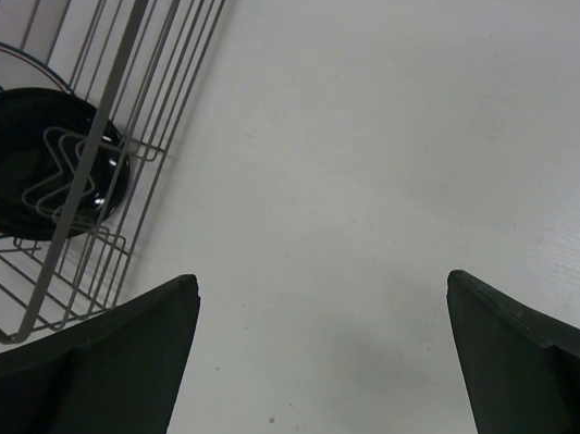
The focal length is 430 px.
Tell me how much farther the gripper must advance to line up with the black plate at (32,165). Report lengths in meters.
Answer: In the gripper's forward direction, the gap from the tips to the black plate at (32,165) measures 0.225 m.
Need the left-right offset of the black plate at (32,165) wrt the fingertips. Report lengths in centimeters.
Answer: The arm's lateral step to align the jaws with the black plate at (32,165) is 28.5 cm left.
